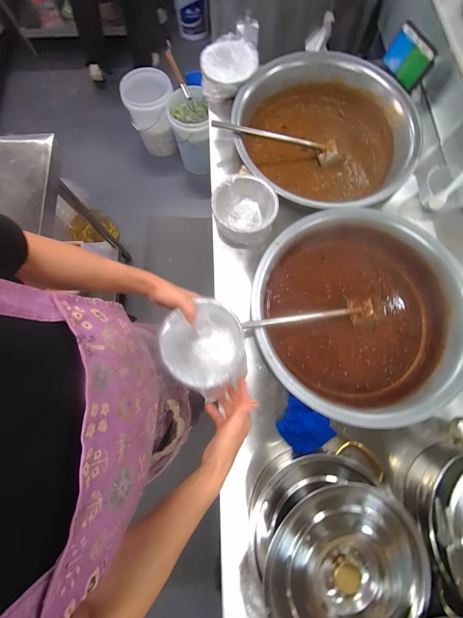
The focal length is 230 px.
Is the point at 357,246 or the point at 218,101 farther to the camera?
the point at 218,101

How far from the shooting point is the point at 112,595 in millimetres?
279

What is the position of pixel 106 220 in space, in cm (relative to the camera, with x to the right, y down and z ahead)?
(-82.5, -58.3, 152.3)

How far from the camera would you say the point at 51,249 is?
0.36 meters

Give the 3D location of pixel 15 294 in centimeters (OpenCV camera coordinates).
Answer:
(-17.6, -1.2, 18.8)

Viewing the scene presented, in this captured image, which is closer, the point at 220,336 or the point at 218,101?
the point at 220,336

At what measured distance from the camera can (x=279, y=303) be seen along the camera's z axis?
756mm

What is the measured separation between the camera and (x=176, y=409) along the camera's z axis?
1.472 ft

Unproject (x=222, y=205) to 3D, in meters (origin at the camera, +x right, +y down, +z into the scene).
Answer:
(-0.028, -0.336, 0.753)

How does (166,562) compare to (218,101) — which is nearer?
(166,562)

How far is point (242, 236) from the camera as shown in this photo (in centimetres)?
68.7

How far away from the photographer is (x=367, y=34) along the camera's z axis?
4.041 ft

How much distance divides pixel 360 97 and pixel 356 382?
112.5cm

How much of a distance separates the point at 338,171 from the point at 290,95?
0.40 meters

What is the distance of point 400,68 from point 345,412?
4.330ft

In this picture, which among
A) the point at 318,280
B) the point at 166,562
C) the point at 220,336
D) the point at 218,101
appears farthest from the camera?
the point at 218,101

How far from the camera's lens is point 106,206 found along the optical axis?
1.71m

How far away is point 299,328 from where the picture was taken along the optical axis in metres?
0.69

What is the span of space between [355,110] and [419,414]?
1180mm

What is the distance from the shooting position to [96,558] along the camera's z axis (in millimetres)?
183

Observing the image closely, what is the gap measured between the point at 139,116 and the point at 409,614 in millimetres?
2299

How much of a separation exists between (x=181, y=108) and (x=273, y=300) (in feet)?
4.84

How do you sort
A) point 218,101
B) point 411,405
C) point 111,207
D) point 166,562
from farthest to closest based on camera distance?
point 111,207 > point 218,101 > point 411,405 > point 166,562
